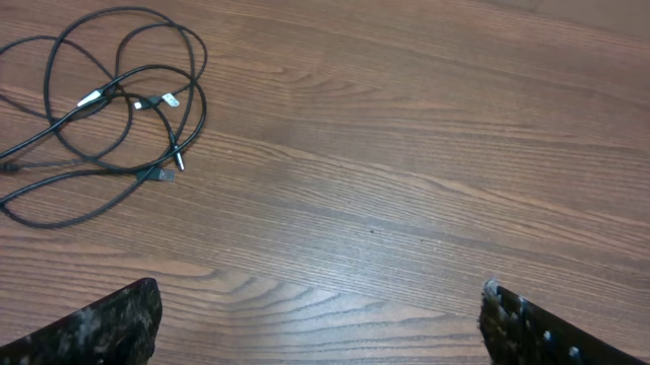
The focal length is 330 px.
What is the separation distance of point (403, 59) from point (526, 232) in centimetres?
29.8

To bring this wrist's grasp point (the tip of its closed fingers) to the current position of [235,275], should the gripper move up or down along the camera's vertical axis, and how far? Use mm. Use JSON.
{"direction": "down", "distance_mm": 63}

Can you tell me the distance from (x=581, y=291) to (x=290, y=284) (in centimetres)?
34.5

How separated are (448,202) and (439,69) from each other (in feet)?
0.715

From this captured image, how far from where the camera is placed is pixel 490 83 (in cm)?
50.5

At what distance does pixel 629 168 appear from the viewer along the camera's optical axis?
47.4cm

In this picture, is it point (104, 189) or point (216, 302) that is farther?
point (104, 189)

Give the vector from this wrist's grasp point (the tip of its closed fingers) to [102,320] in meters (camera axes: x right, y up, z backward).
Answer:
(-0.047, 0.004, 0.025)

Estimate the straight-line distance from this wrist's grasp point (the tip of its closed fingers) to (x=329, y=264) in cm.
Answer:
27.4

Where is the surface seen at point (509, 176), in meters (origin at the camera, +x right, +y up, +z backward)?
(0.246, 0.008, -0.441)

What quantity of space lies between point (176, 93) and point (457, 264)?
0.407 meters

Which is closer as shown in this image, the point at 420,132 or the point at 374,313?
the point at 374,313

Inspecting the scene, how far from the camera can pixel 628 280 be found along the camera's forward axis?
0.404 metres

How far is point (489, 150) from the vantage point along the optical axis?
1.488 feet

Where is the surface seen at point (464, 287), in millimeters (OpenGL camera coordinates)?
(158, -119, -373)

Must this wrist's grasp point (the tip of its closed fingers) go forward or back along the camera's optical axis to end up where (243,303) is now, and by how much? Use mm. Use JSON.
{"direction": "forward", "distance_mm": 241}

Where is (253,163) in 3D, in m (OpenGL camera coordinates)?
(-0.088, 0.024, -0.399)

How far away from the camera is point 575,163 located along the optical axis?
1.525 ft

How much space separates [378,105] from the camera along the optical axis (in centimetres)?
45.9

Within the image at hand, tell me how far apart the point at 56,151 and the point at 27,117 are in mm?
61

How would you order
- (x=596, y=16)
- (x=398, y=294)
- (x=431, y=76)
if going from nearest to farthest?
(x=398, y=294) → (x=431, y=76) → (x=596, y=16)

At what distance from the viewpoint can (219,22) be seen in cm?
48.2

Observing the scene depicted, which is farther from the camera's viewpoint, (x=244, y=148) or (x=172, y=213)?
(x=244, y=148)

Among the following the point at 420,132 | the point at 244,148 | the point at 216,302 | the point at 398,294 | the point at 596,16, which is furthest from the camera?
the point at 596,16

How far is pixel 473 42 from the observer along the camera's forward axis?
0.536 meters

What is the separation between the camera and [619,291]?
1.300 feet

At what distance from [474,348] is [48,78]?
0.594m
